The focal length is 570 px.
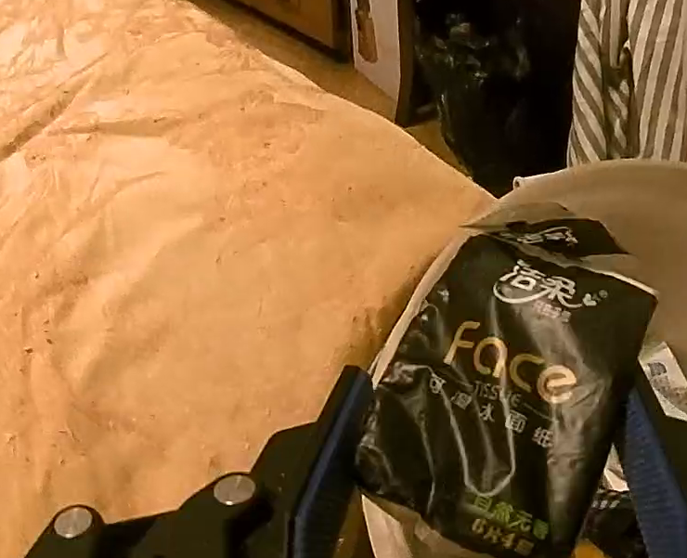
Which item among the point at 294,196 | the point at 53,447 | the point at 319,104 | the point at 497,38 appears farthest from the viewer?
the point at 497,38

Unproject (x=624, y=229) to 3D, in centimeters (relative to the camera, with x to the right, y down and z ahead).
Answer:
(13.3, -2.3, 24.7)

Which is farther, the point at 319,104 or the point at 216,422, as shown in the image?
the point at 319,104

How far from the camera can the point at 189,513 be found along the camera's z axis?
0.077 m

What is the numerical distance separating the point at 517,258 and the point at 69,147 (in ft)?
0.995

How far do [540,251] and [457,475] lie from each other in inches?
1.99

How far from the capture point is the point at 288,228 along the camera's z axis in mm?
257

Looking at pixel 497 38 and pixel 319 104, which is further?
pixel 497 38

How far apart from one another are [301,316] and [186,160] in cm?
11.6

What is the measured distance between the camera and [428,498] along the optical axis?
3.71 inches

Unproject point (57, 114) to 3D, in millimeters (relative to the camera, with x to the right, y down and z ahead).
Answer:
(-203, -104, 343)

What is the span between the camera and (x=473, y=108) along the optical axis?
79.2 cm

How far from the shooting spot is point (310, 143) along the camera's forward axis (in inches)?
11.41

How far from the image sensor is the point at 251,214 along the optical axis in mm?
263

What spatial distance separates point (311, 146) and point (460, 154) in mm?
616

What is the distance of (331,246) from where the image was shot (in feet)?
0.822

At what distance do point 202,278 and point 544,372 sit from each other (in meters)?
0.180

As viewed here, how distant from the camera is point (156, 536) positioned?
78mm

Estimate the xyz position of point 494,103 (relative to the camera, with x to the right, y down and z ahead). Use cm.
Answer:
(20.9, -25.1, 76.1)

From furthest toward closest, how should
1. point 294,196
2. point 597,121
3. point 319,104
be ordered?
point 597,121 > point 319,104 > point 294,196

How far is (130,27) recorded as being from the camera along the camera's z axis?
404mm

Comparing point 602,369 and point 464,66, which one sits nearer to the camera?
point 602,369

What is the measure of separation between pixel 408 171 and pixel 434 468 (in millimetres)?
202
